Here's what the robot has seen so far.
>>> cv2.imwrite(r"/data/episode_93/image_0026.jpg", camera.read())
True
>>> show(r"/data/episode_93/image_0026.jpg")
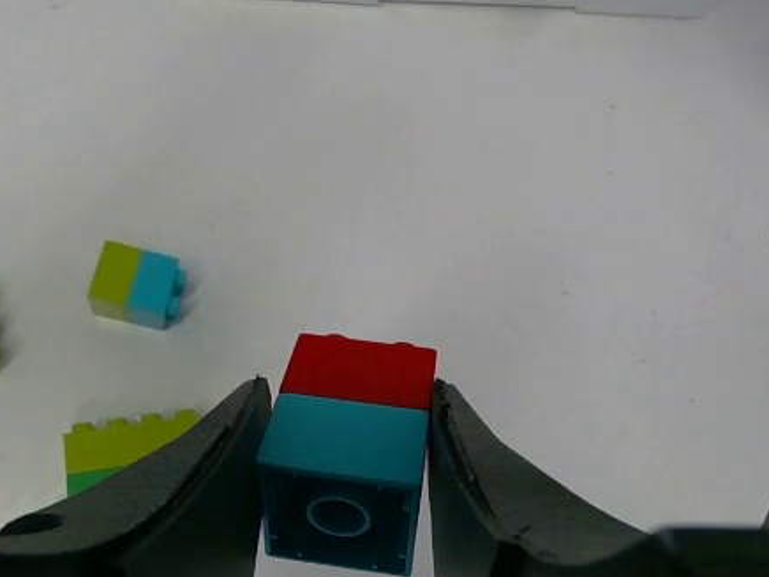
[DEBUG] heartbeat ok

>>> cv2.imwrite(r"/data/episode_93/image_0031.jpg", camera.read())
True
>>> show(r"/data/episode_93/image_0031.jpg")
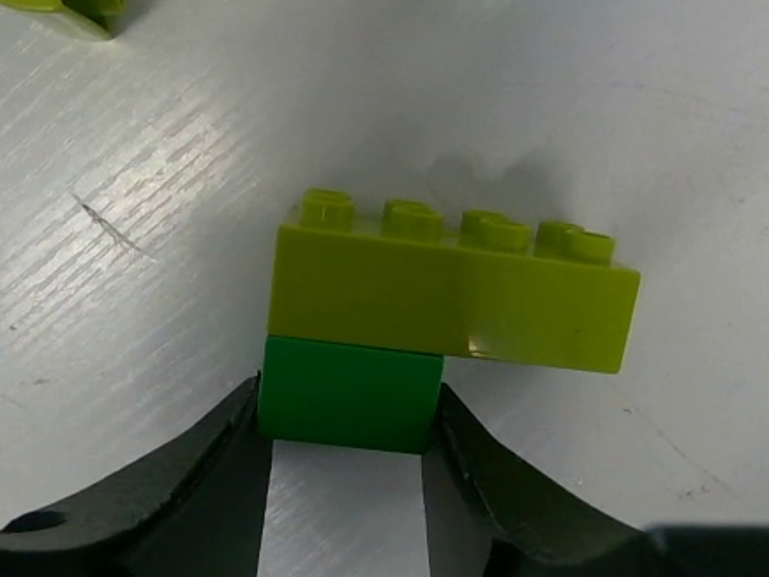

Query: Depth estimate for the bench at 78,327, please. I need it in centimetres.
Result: The depth is 14.5 cm.
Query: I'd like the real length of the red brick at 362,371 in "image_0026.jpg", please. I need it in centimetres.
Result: 3.0 cm end to end.
